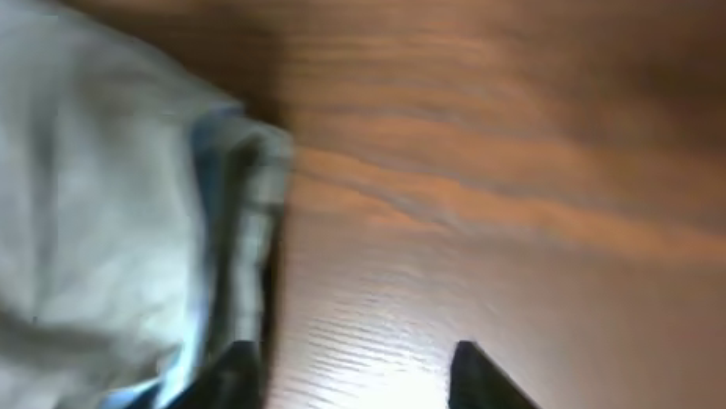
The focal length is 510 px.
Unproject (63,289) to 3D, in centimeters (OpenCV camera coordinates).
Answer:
(-15.9, 4.5, 26.6)

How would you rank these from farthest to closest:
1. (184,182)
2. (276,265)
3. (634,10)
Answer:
(276,265) > (184,182) > (634,10)

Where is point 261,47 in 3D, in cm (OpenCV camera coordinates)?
(-5.4, -8.3, 26.6)

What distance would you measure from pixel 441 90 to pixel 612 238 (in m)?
0.096

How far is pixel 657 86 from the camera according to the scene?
201 mm

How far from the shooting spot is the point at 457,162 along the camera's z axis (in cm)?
22.8

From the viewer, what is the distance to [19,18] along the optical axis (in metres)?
0.296

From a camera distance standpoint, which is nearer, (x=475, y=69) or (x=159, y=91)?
(x=475, y=69)

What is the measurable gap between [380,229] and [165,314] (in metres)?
0.111

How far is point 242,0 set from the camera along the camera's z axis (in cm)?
27.1

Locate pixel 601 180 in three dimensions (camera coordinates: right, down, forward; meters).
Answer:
(0.097, -0.010, 0.207)

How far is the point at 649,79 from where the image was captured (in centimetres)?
20.2

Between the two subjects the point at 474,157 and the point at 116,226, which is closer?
the point at 474,157

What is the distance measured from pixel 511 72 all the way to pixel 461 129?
3.2 cm

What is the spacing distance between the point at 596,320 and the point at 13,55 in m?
0.335

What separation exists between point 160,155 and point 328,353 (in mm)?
124

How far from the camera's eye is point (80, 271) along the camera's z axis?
0.860 ft

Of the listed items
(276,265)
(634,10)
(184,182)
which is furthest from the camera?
(276,265)

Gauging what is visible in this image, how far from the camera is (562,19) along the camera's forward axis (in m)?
0.214

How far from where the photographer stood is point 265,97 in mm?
264

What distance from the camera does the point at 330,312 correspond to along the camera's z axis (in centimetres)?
24.7

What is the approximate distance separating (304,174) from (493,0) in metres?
0.119

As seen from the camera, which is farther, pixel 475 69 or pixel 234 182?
pixel 234 182
